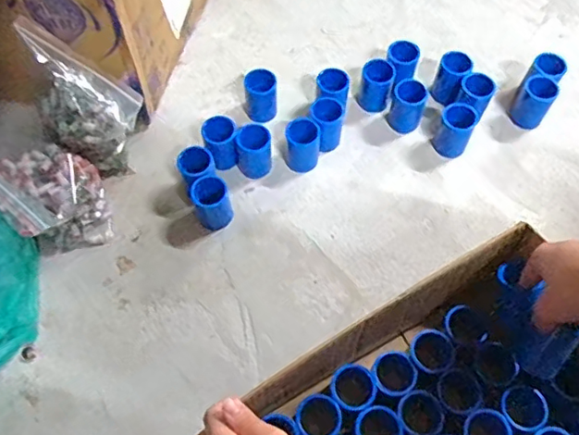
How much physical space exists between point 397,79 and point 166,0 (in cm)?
28.1

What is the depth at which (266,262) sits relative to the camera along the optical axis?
604 millimetres

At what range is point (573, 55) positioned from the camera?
752 millimetres

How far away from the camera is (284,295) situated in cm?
58.7

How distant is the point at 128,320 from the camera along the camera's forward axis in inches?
22.66

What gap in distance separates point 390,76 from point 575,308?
36.1 cm

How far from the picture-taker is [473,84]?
66.0cm

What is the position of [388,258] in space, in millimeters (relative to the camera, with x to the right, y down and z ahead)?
(106, 44, 607)

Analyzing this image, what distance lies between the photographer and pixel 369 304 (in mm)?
583

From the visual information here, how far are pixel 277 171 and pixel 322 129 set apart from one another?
7.2cm

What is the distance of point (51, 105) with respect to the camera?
59.2 cm

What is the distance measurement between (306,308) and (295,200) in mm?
127

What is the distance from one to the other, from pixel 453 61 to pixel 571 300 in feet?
1.224

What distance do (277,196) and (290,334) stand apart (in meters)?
0.159

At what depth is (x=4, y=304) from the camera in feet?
1.806

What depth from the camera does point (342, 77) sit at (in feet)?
2.139

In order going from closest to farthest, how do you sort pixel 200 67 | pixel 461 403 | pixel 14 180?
pixel 461 403 < pixel 14 180 < pixel 200 67

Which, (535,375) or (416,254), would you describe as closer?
(535,375)

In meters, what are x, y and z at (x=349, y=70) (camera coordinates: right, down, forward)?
(0.077, -0.190, 0.731)

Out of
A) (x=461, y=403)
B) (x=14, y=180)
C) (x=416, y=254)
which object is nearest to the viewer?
(x=461, y=403)

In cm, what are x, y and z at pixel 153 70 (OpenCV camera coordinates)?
(-15.6, -16.9, 65.1)

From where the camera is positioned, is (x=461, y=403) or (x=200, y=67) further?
(x=200, y=67)

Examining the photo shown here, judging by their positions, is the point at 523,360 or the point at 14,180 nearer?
the point at 523,360
